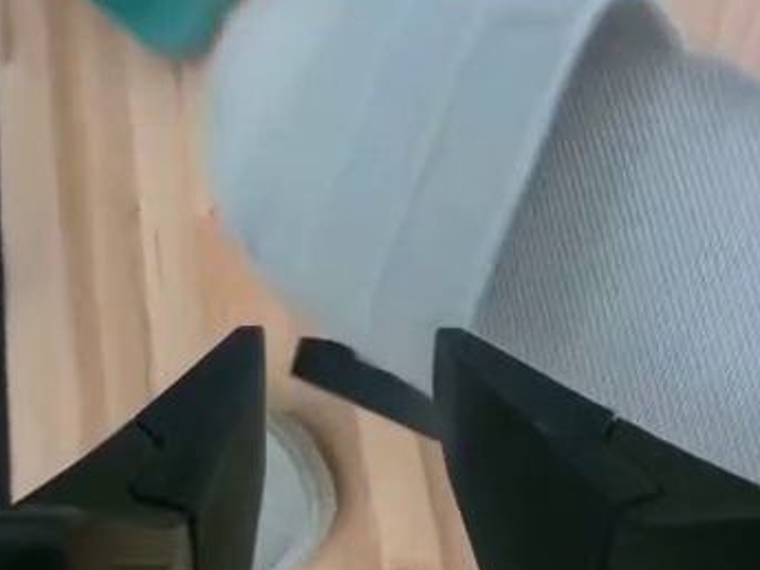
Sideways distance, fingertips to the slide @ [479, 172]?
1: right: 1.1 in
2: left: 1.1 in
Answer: 1: right: 1.1 in
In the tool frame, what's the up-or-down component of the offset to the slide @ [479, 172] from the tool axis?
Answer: Up: 0.5 in.
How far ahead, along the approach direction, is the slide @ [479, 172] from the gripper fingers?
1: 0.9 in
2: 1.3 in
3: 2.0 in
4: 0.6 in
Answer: 3: 2.0 in
